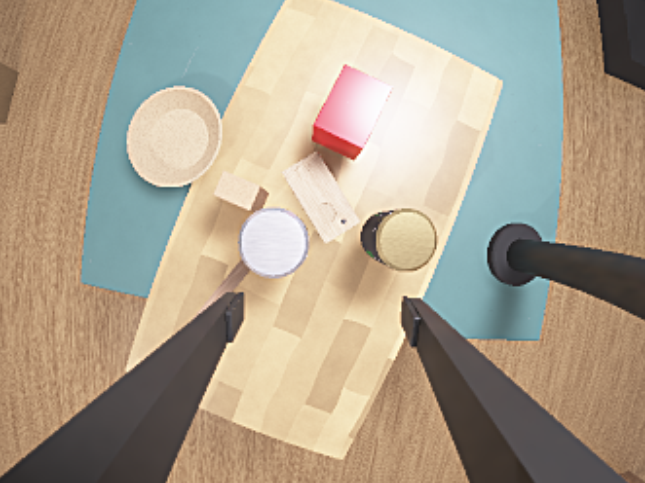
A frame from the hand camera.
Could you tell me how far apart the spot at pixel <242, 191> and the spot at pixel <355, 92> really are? 16.9 centimetres.
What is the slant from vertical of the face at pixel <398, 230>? 90 deg.
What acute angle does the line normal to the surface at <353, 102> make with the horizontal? 90 deg.
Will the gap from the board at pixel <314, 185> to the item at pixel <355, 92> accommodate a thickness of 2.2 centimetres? No.
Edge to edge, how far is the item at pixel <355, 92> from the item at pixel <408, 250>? 7.5 centimetres.
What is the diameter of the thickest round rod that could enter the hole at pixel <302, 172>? 1.9 centimetres.
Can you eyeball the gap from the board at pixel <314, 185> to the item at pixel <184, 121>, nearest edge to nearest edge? 8.5 centimetres.
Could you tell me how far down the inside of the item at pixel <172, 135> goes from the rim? 2.3 centimetres.
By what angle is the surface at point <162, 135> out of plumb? 89 deg.
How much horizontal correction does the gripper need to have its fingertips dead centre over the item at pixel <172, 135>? 23.4 centimetres.
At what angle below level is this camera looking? 86 deg.
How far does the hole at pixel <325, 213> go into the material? 0.6 centimetres.
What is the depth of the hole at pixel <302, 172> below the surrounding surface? 0.4 centimetres.
